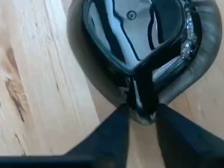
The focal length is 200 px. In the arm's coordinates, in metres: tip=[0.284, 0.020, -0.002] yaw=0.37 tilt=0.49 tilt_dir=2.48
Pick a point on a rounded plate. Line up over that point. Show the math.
Rounded plate: at (134, 22)
Going straight down, the gripper lands at: (145, 110)
Error right in the image ~ -0.002 m
Error up in the image ~ 0.043 m
Image right, in the arm's axes = (cos(yaw), sin(yaw)) = (cos(0.37), sin(0.37)) = (0.932, 0.362)
Image up, in the arm's axes = (-sin(yaw), cos(yaw)) = (-0.362, 0.932)
Move = error right * image right + error up * image up = -0.002 * (0.932, 0.362) + 0.043 * (-0.362, 0.932) = (-0.017, 0.039) m
Goal = tip + move = (0.284, 0.020) + (-0.017, 0.039) = (0.267, 0.059) m
Distance to move = sqrt((-0.017)**2 + 0.039**2) = 0.043 m
Already lined up (within 0.02 m)? 0.043 >= 0.02, so no
